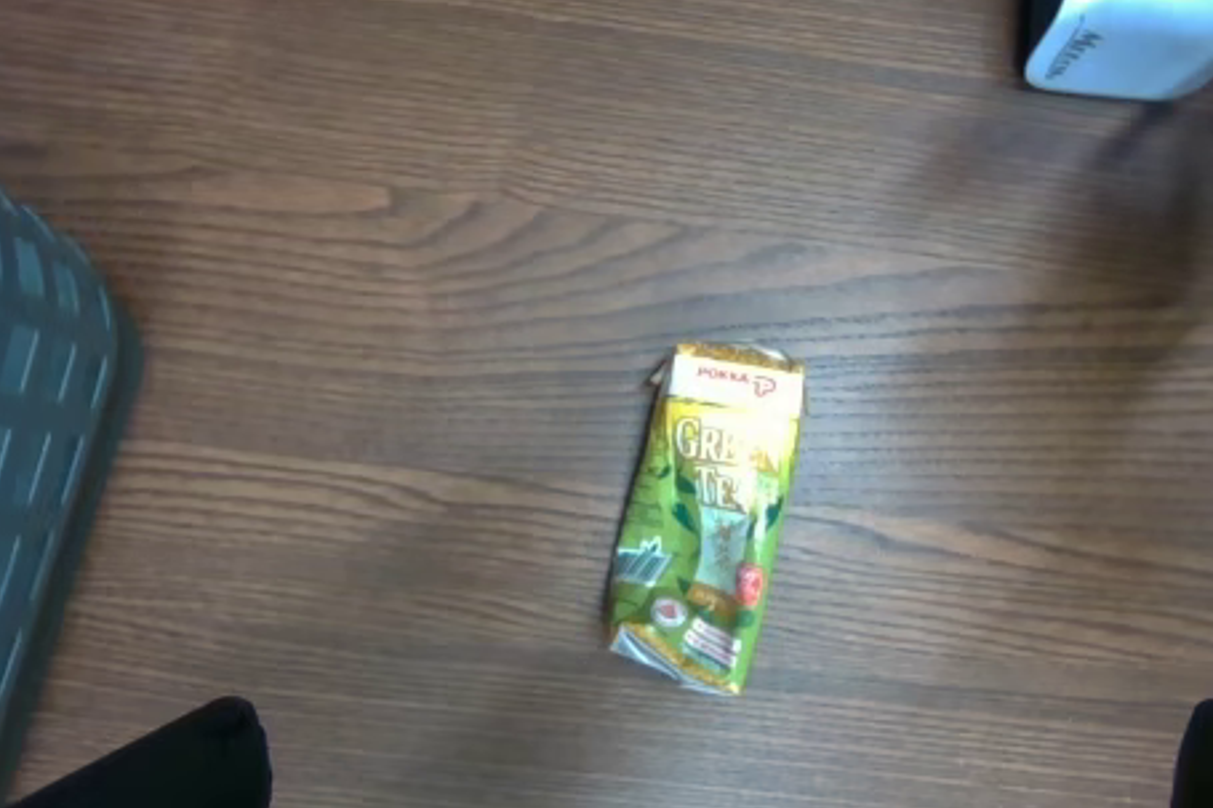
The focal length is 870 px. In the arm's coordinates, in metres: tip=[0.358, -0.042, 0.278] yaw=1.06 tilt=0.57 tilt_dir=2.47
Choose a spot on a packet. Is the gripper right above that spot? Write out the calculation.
Packet: pixel (707, 505)
Where the gripper would land: (634, 592)
Offset right in the image ≈ 0.027 m
Offset up in the image ≈ 0.035 m
Image right, in the arm's axes = (cos(yaw), sin(yaw)) = (cos(1.06), sin(1.06)) = (0.489, 0.872)
Image up, in the arm's axes = (-sin(yaw), cos(yaw)) = (-0.872, 0.489)
Move = offset right × image right + offset up × image up = 0.027 × (0.489, 0.872) + 0.035 × (-0.872, 0.489) = (-0.017, 0.041) m
Target = tip + move = (0.358, -0.042) + (-0.017, 0.041) = (0.341, -0.001) m
Length of the move = √((-0.017)² + 0.041²) = 0.044 m
Lined up (within 0.02 m)? 0.044 ≥ 0.02, so no
